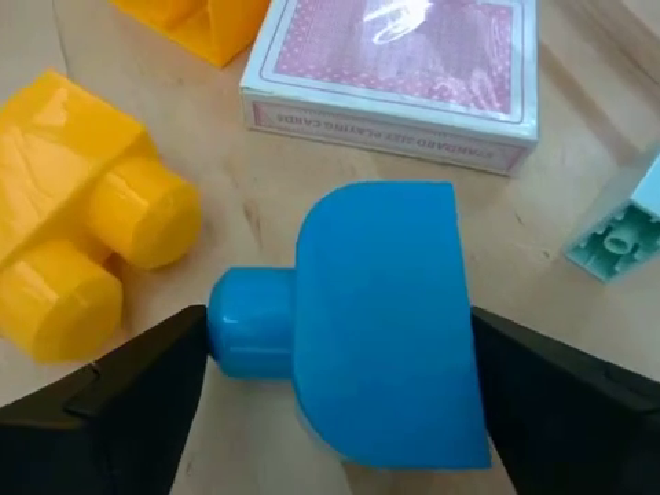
If you ran a tape measure from the lens to each object, which of the blue block @ x=384, y=323 or the pink-backed card pack would give the smaller reading? Return JSON. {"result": "the blue block"}
To have a horizontal scan of the image reach the pink-backed card pack only after the yellow block @ x=33, y=248, should it begin at the right or left edge? Return JSON. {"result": "left"}
If the pink-backed card pack were moved to exactly where the blue block @ x=384, y=323 is, would it look bigger in the photo? Return JSON. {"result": "yes"}
If this photo were printed on thin paper and viewed from the front, which side would the yellow block @ x=33, y=248 be on, left or right? Return JSON. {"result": "left"}
